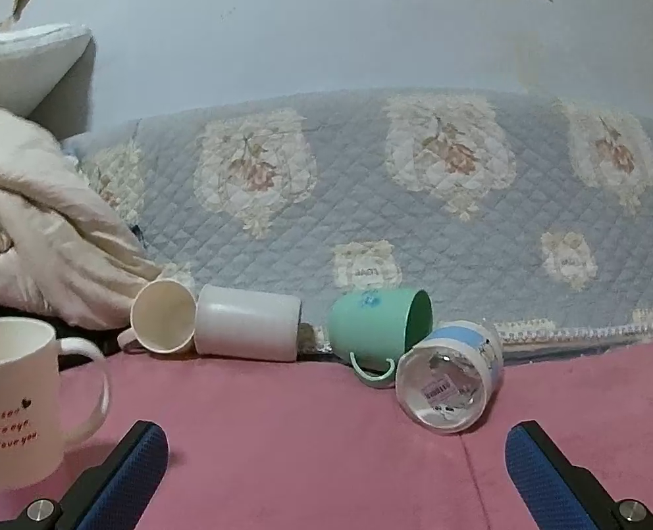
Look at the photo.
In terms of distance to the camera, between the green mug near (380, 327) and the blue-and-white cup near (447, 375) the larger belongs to the green mug.
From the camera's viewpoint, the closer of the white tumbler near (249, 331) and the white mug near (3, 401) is the white mug.
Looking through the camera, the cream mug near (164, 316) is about 16.8 in away.
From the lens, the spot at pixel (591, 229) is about 19.9 in away.
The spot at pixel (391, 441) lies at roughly 11.2 in from the camera.
